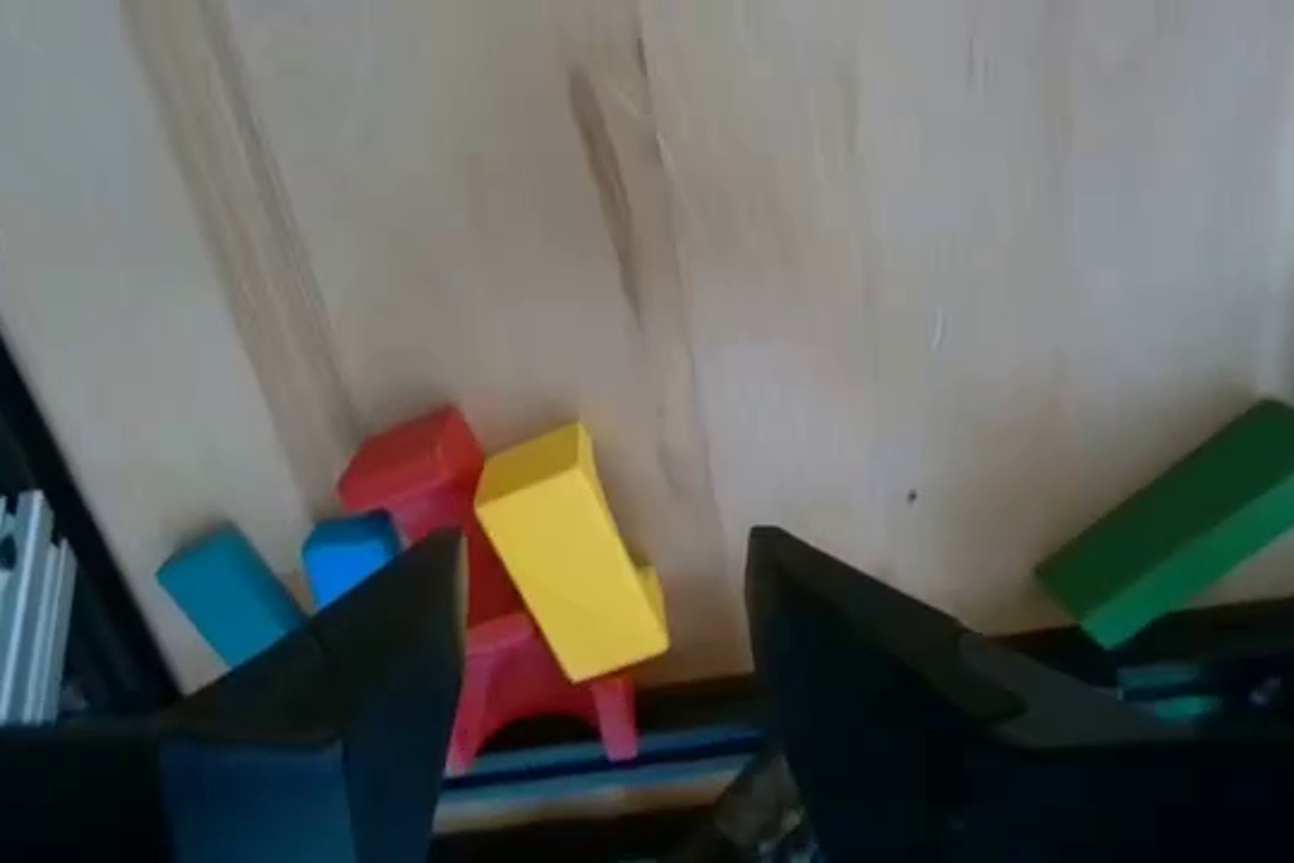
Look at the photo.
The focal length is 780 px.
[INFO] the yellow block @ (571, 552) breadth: 31mm
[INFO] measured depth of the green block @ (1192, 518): 196mm
